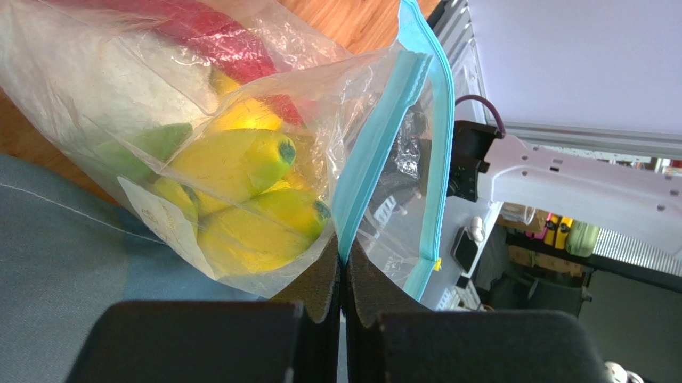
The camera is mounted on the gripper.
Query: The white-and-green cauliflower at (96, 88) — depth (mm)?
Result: 169
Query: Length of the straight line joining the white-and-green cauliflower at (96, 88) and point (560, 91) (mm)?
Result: 709
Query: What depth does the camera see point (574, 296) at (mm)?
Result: 3092
